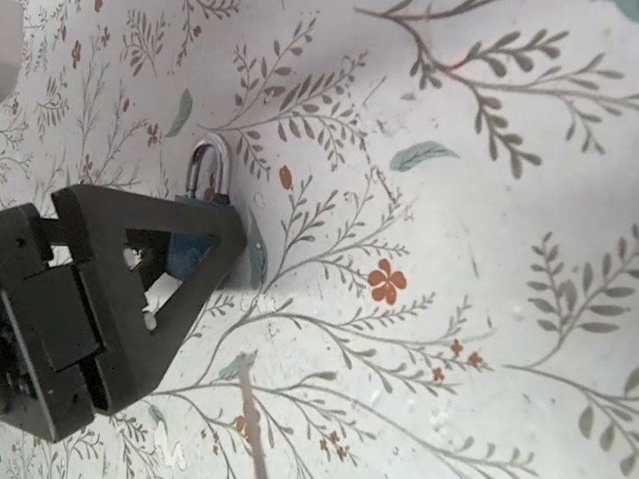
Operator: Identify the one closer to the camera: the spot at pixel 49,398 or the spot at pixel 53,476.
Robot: Checking the spot at pixel 49,398 against the spot at pixel 53,476, the one with less depth is the spot at pixel 49,398.
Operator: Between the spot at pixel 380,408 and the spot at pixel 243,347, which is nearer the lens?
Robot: Comparing the spot at pixel 243,347 and the spot at pixel 380,408, the smaller distance from the camera belongs to the spot at pixel 380,408.
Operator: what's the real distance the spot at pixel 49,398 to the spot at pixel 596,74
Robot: The real-world distance between the spot at pixel 49,398 and the spot at pixel 596,74 is approximately 6.6 inches.
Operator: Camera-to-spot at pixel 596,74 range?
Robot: The distance from the camera to the spot at pixel 596,74 is 5.9 inches.
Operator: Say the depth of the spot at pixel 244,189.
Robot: The range from the camera to the spot at pixel 244,189 is 9.7 inches.
